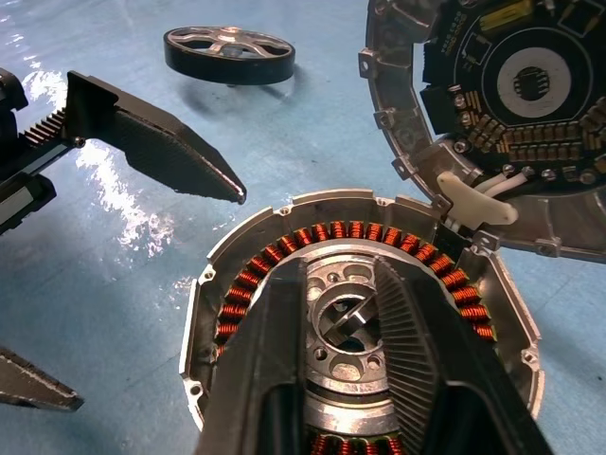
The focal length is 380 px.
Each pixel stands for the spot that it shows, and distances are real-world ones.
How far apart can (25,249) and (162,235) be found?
68 millimetres

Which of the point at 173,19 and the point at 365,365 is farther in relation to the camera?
the point at 173,19

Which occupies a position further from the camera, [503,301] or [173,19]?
[173,19]

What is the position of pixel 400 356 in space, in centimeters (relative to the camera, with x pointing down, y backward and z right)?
(2.7, -7.9, 2.2)

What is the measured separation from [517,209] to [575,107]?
29 mm

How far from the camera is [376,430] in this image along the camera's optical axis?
8.7 cm

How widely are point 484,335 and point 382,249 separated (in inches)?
1.53

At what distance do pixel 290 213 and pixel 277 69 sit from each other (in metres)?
0.144

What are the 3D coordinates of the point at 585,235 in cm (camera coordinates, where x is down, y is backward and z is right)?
(0.2, -8.9, 7.0)

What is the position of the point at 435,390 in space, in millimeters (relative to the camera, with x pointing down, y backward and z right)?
(27, -60, 22)

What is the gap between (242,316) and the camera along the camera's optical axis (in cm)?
11.3

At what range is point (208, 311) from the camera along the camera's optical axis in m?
0.114

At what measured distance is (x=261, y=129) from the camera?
22.5 cm

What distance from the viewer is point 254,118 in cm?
23.4

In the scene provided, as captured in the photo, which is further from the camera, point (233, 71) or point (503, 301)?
point (233, 71)

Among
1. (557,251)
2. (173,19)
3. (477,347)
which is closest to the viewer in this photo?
(477,347)

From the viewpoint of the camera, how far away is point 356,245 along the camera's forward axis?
0.125m

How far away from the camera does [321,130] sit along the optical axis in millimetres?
219

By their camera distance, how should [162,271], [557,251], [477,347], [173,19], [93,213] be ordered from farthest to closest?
[173,19], [93,213], [162,271], [557,251], [477,347]

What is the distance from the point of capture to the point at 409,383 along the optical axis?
0.072 meters

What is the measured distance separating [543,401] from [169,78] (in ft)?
0.956

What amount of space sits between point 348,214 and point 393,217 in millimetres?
16

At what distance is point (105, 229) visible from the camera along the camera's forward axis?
181mm
